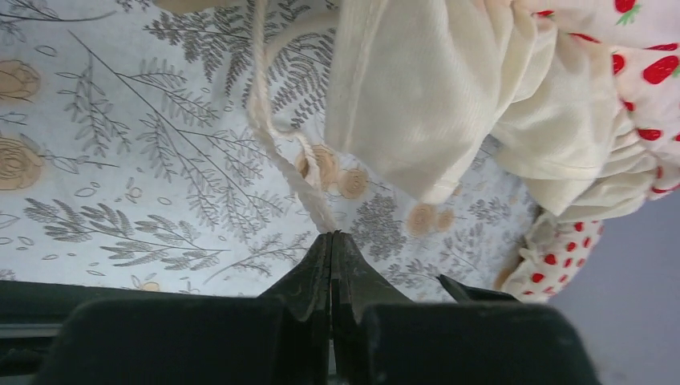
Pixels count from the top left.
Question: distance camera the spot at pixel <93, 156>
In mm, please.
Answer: 181

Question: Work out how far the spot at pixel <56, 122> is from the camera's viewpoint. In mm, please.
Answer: 168

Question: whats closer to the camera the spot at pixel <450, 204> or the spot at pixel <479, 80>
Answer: spot at pixel <479, 80>

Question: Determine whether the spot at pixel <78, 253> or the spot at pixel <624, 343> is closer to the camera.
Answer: spot at pixel <78, 253>

